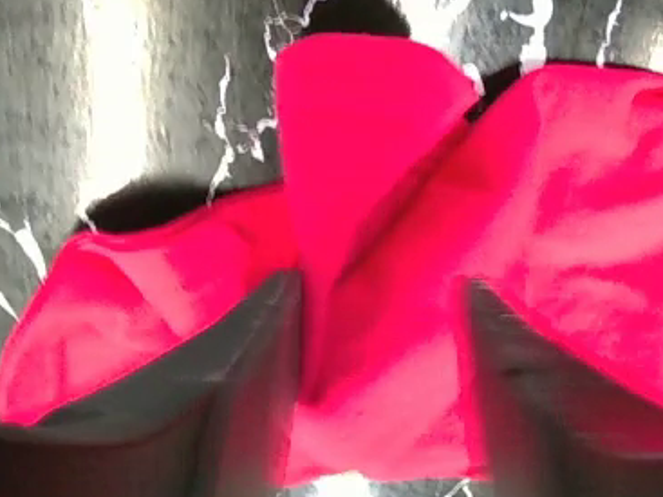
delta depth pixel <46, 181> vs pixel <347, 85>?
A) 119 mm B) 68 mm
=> B
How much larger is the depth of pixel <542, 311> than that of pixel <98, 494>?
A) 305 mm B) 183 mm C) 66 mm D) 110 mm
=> B
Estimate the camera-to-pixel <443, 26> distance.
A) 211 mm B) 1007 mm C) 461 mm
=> A
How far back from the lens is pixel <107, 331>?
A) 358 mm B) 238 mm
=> B
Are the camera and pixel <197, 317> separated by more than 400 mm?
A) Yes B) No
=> B
